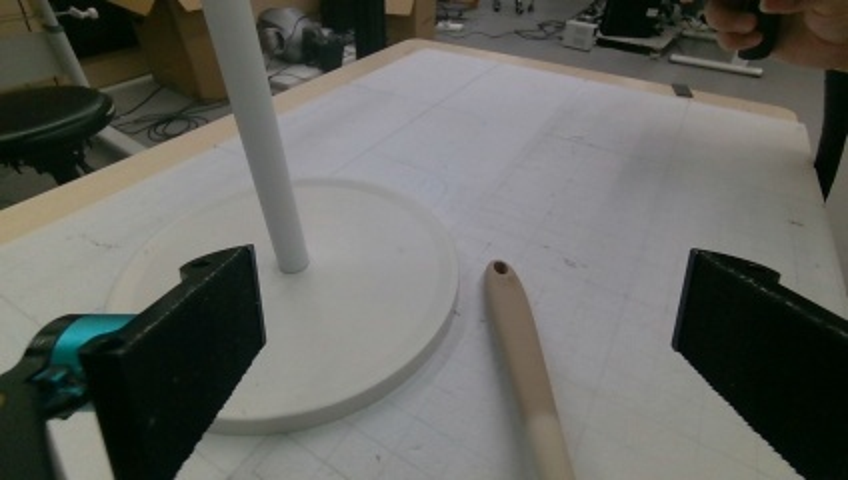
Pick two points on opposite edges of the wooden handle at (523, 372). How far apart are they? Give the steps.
Real size ≈ 1.8 cm
Endpoints: (510, 377), (545, 366)
Size in the image = √((545 − 510)² + (377 − 366)²) = 37 px
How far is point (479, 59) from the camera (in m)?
0.650
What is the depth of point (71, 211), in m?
0.341
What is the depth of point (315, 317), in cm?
24.5
